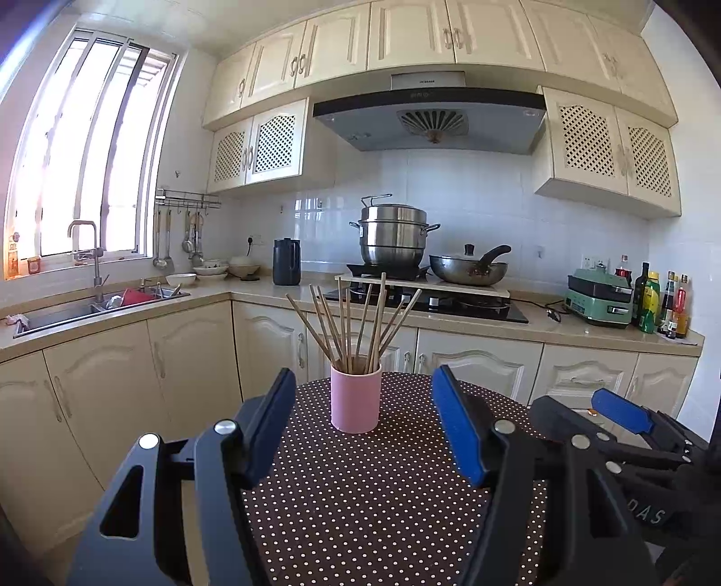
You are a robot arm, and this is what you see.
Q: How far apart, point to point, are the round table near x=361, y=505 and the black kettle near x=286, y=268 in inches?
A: 46.5 inches
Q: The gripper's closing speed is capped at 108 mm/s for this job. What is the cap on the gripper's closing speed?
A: 108 mm/s
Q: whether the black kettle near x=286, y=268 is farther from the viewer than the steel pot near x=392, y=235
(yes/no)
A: yes
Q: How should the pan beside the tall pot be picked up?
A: By its long handle, keeping it level.
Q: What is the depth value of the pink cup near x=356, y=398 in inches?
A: 15.9 inches
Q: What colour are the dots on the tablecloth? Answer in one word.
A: White
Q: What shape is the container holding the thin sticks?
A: It is shaped like a cylinder.
